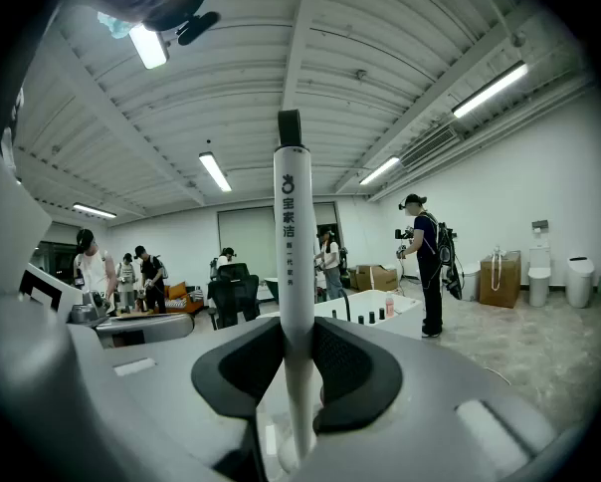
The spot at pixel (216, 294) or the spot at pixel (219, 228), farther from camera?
The spot at pixel (219, 228).
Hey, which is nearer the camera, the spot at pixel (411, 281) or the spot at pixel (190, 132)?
The spot at pixel (190, 132).
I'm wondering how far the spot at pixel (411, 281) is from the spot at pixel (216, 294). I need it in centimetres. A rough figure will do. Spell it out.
Four hundred four centimetres.
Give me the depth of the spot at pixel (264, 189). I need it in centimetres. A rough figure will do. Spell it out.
Three hundred sixty-two centimetres.
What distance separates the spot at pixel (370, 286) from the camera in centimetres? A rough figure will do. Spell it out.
Two hundred ninety-four centimetres.
